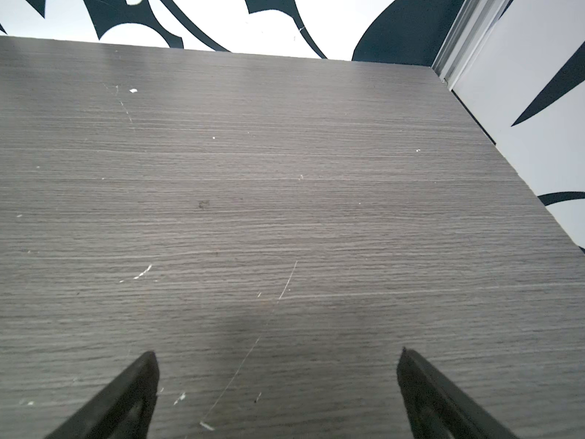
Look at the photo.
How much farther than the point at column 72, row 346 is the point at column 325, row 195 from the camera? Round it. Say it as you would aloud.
three inches
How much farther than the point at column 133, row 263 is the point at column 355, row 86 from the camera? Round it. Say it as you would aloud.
seven inches
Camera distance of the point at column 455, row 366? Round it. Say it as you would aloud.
six inches
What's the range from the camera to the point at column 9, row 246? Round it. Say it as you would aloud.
six inches
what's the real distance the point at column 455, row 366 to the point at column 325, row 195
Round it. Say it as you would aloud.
five inches
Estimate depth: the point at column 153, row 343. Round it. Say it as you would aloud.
five inches
